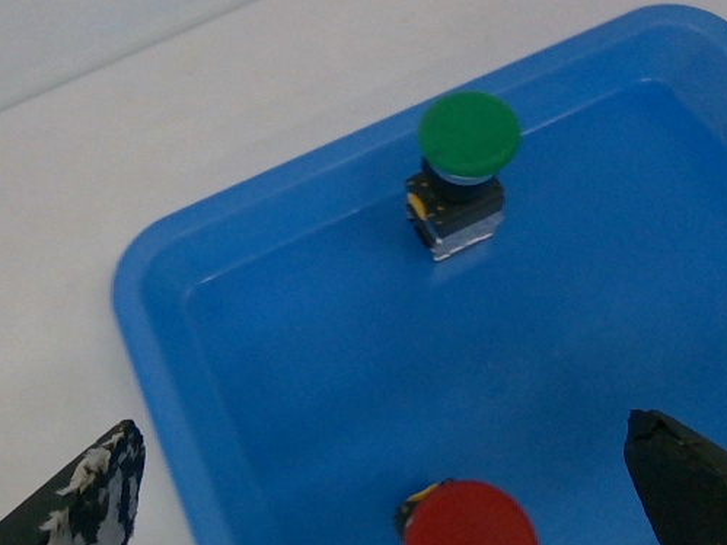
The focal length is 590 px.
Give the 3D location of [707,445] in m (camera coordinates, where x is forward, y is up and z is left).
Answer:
(0.085, -0.025, -0.049)

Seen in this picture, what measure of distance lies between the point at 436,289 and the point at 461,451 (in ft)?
0.237

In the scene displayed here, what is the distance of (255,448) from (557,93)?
0.222m

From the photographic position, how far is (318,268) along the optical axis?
275 millimetres

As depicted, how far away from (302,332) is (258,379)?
1.11 inches

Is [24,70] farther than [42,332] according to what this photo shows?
Yes

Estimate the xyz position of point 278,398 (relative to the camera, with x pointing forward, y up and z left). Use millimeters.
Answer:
(249, -54, 36)

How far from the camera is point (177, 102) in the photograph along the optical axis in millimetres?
327

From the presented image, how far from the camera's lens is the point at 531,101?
29.6cm

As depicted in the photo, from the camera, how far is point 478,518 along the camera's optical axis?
15.9cm

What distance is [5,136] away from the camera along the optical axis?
12.64 inches

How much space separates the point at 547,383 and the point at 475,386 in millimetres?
30

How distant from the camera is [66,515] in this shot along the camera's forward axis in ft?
0.232

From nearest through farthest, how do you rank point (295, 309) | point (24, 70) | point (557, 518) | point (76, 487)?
point (76, 487)
point (557, 518)
point (295, 309)
point (24, 70)

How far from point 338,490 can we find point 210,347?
8.4 cm

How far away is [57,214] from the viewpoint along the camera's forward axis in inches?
11.71

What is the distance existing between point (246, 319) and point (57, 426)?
0.094 meters

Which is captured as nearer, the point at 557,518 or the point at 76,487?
the point at 76,487

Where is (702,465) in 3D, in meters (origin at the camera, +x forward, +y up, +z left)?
(0.082, -0.027, -0.047)

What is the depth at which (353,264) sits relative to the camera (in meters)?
0.275

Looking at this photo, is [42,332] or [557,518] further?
[42,332]

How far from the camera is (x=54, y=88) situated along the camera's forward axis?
33.5cm

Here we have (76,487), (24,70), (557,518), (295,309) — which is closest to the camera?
(76,487)
